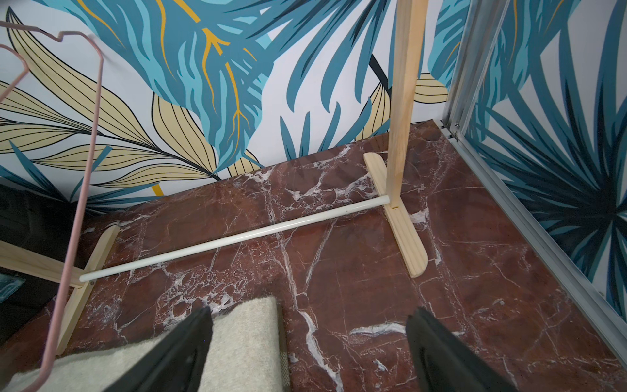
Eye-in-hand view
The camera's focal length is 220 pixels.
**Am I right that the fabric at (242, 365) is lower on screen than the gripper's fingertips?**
Yes.

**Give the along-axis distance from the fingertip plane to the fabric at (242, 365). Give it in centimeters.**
8 centimeters.

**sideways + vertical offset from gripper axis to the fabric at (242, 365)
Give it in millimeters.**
Move 78 millimeters left and 196 millimeters down.

